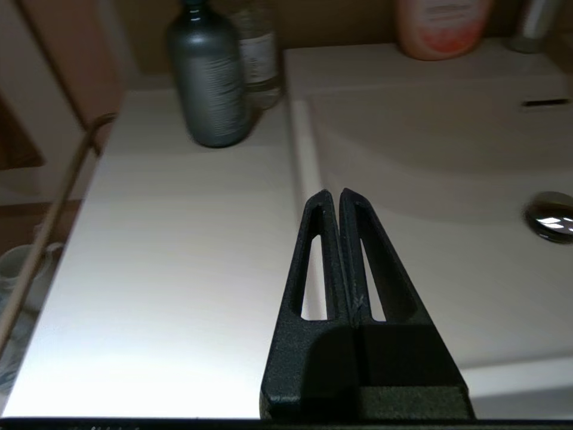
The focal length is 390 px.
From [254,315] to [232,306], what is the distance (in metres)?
0.021

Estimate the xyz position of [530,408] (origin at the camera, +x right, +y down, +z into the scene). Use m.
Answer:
(0.148, 0.117, 0.223)

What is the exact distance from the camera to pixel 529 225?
17.11 inches

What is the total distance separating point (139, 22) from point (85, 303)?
0.353m

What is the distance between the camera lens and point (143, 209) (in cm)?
40.4

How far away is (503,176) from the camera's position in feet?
1.593

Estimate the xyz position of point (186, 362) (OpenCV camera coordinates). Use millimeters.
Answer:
(-76, 113, 295)

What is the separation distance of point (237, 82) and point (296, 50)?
13.8cm

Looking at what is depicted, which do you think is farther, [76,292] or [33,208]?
[33,208]

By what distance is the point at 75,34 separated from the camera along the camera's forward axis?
50.9 centimetres

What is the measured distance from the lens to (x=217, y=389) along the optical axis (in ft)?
0.919

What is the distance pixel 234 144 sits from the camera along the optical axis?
0.471 metres

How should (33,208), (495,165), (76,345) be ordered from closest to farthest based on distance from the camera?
(76,345), (495,165), (33,208)

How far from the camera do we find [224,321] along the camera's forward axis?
318 mm

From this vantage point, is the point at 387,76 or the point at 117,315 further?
the point at 387,76

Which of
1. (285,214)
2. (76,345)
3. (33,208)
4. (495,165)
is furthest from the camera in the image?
(33,208)

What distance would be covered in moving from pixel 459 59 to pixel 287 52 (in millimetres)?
220

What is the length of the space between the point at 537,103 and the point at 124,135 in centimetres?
51.1

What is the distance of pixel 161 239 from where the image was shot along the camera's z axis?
378 mm

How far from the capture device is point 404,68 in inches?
18.37

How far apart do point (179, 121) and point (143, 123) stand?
1.84 inches

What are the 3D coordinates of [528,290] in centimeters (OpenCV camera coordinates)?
(24.2, 7.6, 37.2)
